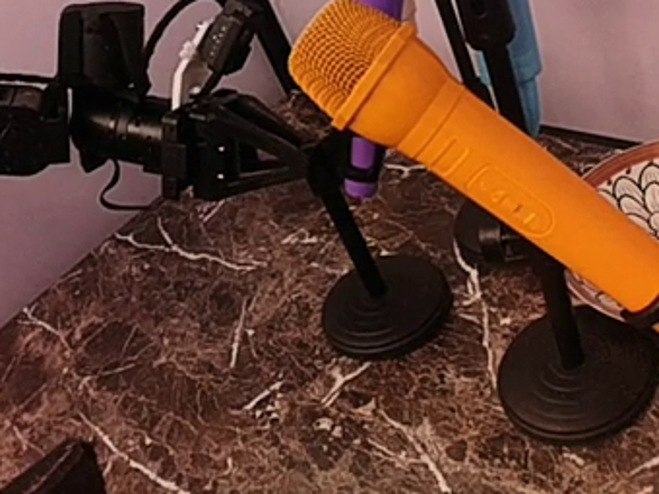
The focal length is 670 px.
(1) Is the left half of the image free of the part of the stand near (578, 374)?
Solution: yes
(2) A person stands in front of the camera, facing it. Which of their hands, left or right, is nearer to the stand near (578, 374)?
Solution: left
